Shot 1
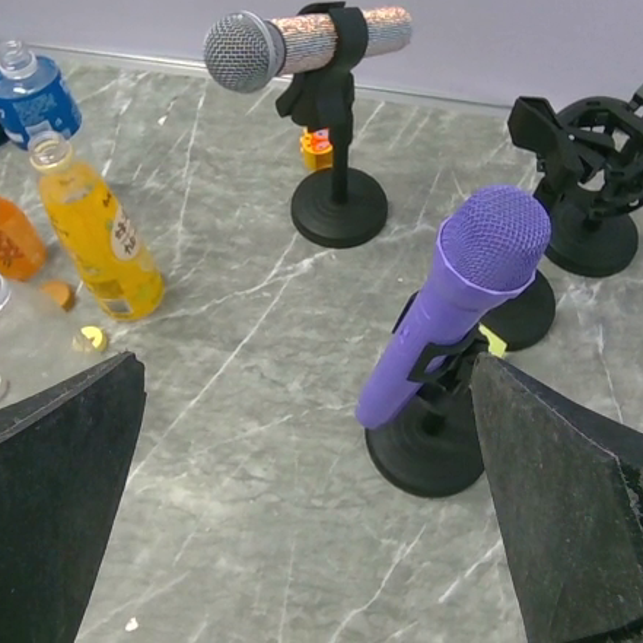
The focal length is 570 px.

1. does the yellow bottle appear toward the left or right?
left
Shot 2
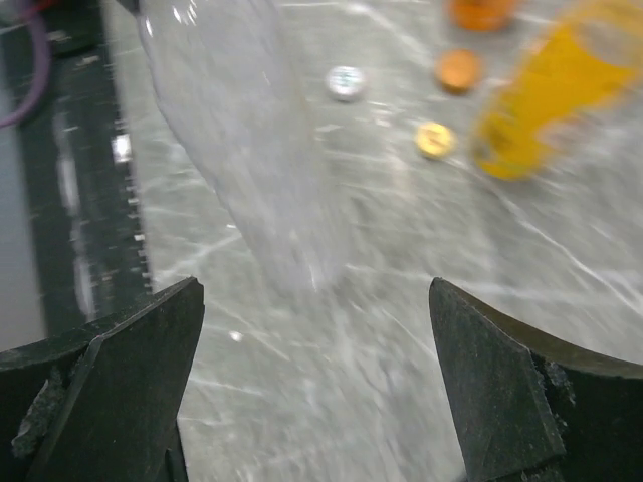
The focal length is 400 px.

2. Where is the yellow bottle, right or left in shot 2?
right
